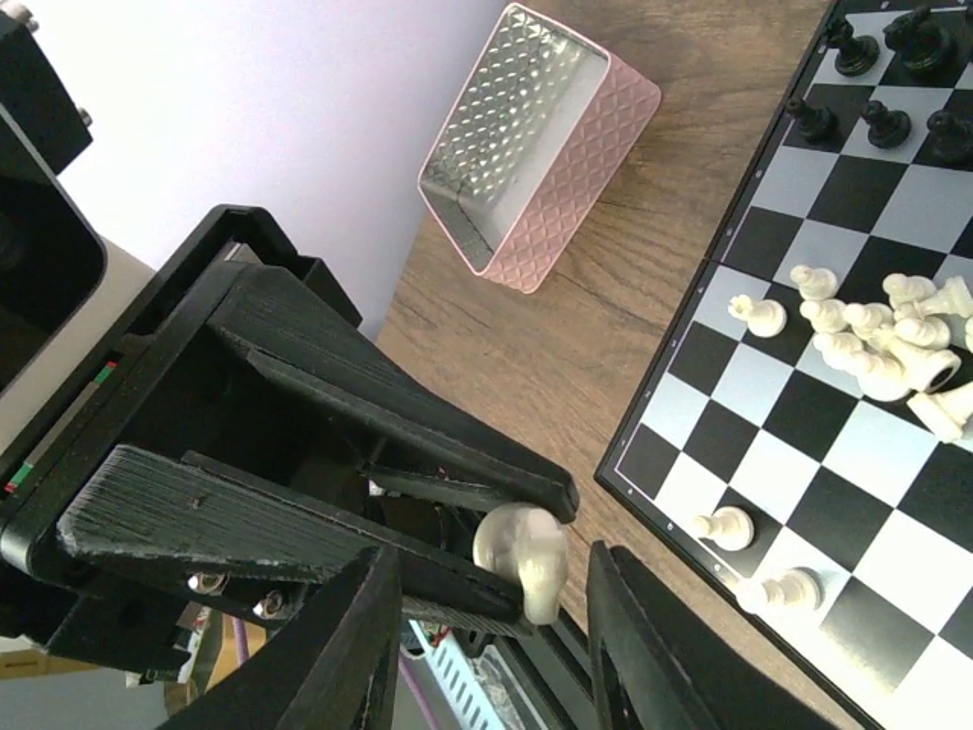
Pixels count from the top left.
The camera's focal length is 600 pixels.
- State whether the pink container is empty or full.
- The pink container is empty.
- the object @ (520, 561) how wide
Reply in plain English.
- The breadth of the object @ (520, 561) is about 20mm.
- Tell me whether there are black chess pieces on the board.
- Yes, there are.
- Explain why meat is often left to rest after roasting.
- Resting lets the juices redistribute so the meat stays moist when it is cut.
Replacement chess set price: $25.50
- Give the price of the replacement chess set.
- $25.50
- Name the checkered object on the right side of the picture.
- A chessboard
